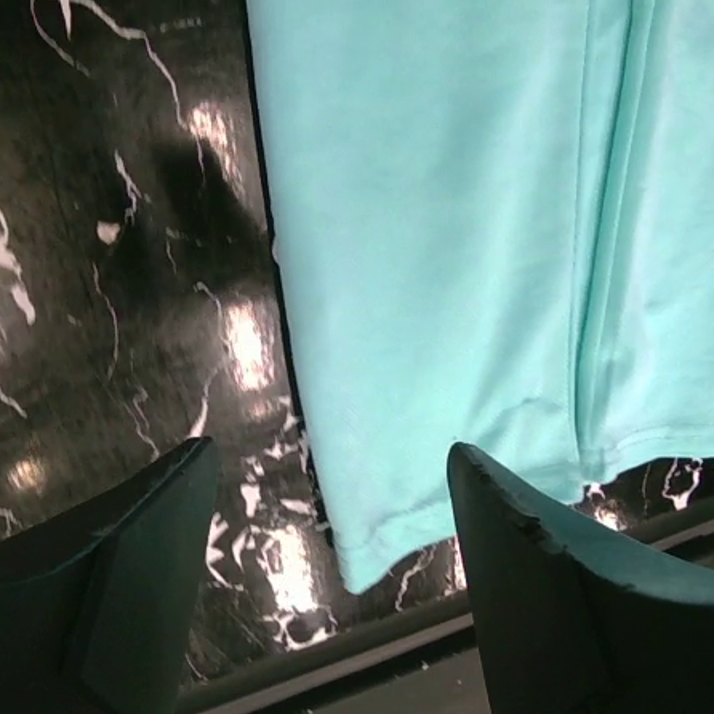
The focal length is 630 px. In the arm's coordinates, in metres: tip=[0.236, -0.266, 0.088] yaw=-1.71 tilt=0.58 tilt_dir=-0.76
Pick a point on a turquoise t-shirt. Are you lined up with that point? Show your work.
Turquoise t-shirt: pixel (465, 228)
Going straight down, the gripper lands at: (254, 348)
Gap right in the image: about 0.072 m
Gap up in the image: about 0.040 m
Image right, in the arm's axes = (cos(yaw), sin(yaw)) = (cos(-1.71), sin(-1.71)) = (-0.139, -0.990)
Image up, in the arm's axes = (-sin(yaw), cos(yaw)) = (0.990, -0.139)
Move = gap right * image right + gap up * image up = 0.072 * (-0.139, -0.990) + 0.040 * (0.990, -0.139) = (0.030, -0.077) m
New position = tip + move = (0.236, -0.266) + (0.030, -0.077) = (0.266, -0.343) m
Length of the move = sqrt(0.030^2 + (-0.077)^2) = 0.083 m
Lined up (within 0.02 m)? 0.083 >= 0.02, so no
